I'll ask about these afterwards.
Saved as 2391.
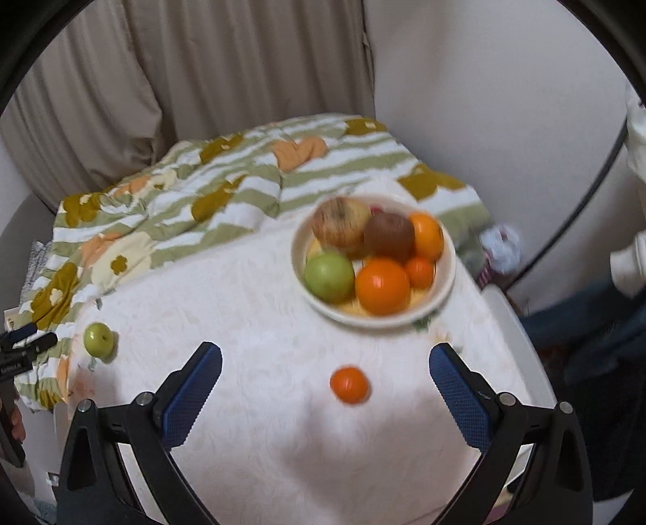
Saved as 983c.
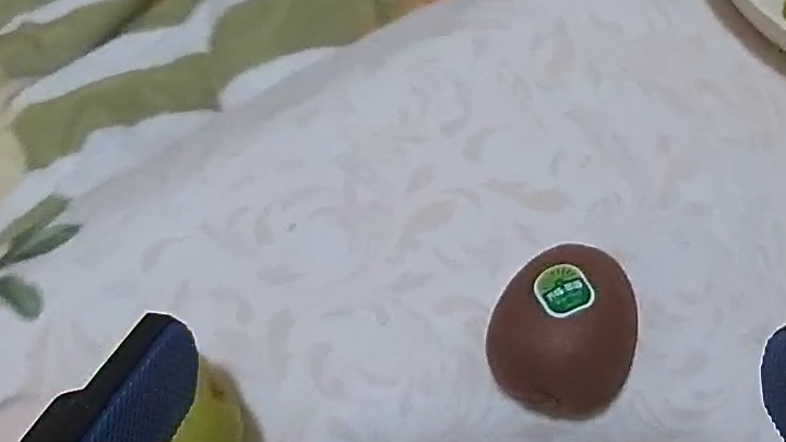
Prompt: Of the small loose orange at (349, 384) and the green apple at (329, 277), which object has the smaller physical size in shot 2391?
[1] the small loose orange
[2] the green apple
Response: 1

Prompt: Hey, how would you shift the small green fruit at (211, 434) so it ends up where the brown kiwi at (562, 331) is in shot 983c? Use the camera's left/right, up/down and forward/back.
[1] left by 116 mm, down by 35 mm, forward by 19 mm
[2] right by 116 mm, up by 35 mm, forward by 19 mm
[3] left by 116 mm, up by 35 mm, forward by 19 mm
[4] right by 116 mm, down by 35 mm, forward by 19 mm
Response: 2

